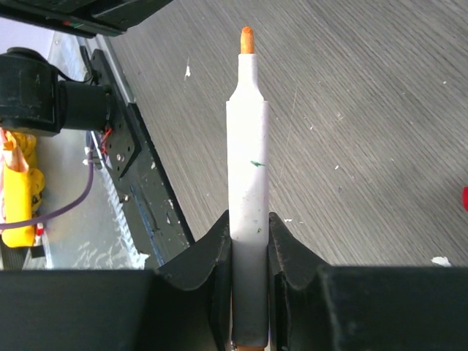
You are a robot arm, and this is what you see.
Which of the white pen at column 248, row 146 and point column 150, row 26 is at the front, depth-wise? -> The white pen at column 248, row 146 is nearer.
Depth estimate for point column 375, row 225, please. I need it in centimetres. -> Its depth is about 19.0 centimetres.
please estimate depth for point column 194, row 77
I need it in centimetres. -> The camera is 32.2 centimetres from point column 194, row 77.
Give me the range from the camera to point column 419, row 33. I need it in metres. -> Around 0.170 metres.
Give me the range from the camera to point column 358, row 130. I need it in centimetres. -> Somewhere near 19.7 centimetres.
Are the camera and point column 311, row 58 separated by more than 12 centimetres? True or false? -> True
